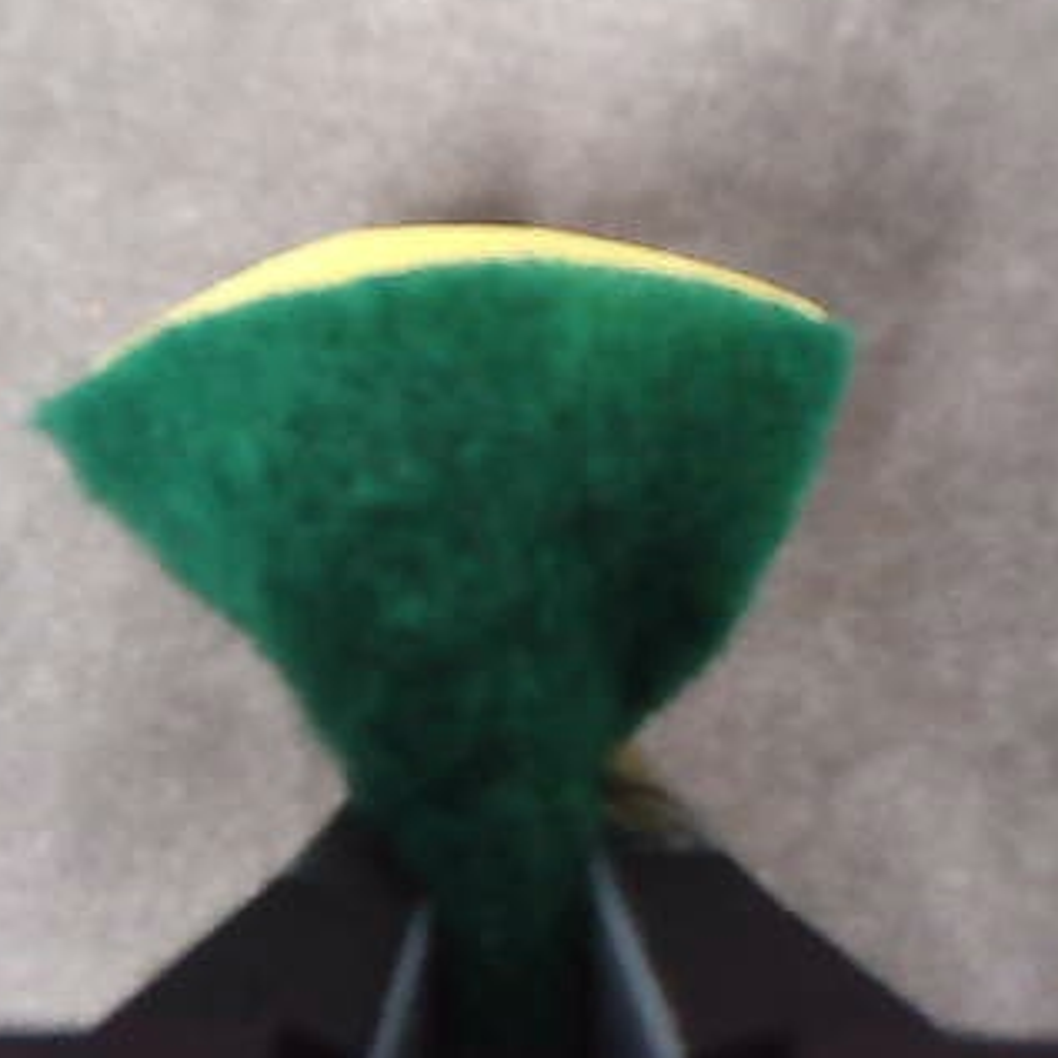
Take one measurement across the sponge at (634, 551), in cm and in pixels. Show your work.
True size ~ 4.5 cm
Opposite edges: (323, 740), (822, 437)
Size in pixels = sqrt((822 - 323)**2 + (740 - 437)**2) = 584 px
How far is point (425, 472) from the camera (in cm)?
10.0
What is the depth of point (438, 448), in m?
0.101
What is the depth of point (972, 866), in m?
0.148
